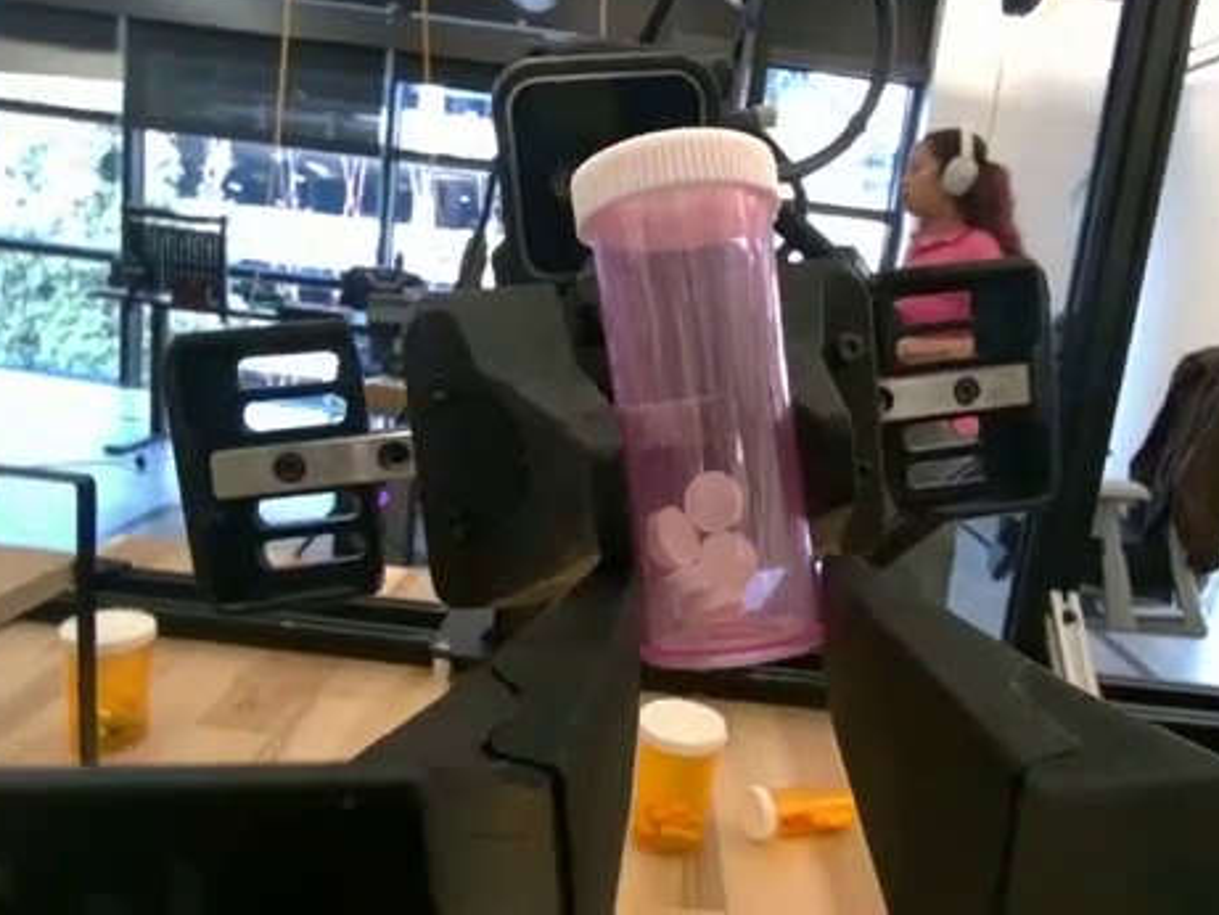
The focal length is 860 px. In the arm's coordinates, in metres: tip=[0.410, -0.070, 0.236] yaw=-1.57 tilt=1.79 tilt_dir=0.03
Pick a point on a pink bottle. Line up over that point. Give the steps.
Pink bottle: pixel (707, 416)
Going straight down, the gripper lands at: (728, 596)
Gap right in the image ≈ -0.007 m
Gap up in the image ≈ -0.007 m, ignoring height (the point only appears above the landing spot because of the viewpoint)
Image right, in the arm's axes = (cos(yaw), sin(yaw)) = (cos(-1.57), sin(-1.57)) = (0.001, -1.000)
Image up, in the arm's axes = (-sin(yaw), cos(yaw)) = (1.000, 0.001)
Move = gap right × image right + gap up × image up = -0.007 × (0.001, -1.000) + (-0.007) × (1.000, 0.001) = (-0.007, 0.007) m
Target = tip + move = (0.410, -0.070) + (-0.007, 0.007) = (0.403, -0.063) m
Length of the move = √((-0.007)² + 0.007²) = 0.010 m
Lined up to begin with (within 0.02 m)? 0.010 < 0.02, so yes
